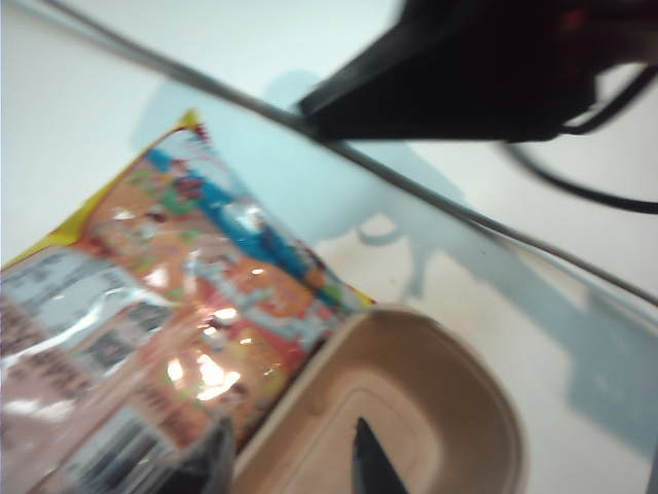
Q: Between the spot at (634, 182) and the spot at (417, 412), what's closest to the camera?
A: The spot at (417, 412).
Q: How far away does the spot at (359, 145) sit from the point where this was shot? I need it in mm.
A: 345 millimeters.
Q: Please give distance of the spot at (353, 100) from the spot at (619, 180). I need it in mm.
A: 423 millimeters.
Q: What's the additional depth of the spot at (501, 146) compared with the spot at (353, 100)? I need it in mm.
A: 262 millimeters.
